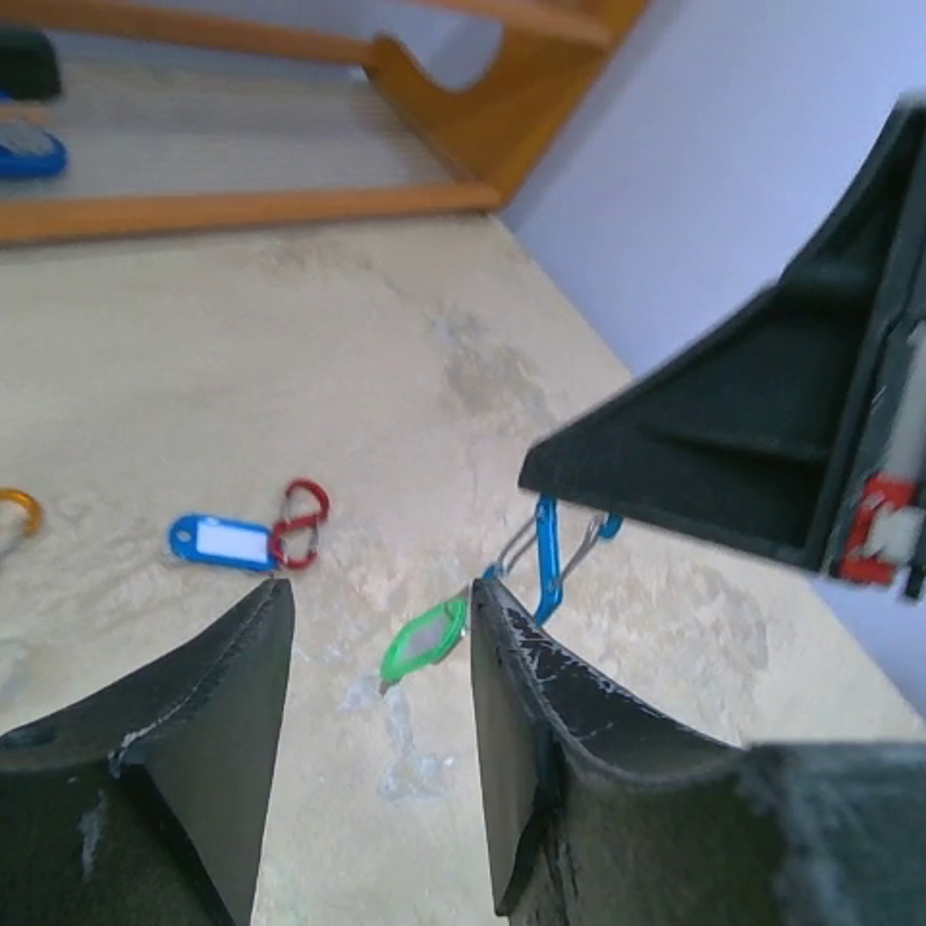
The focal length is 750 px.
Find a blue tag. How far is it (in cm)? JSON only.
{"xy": [201, 539], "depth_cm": 31.3}
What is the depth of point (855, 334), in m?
0.160
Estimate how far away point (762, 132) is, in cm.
50.1
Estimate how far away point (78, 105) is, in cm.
43.5
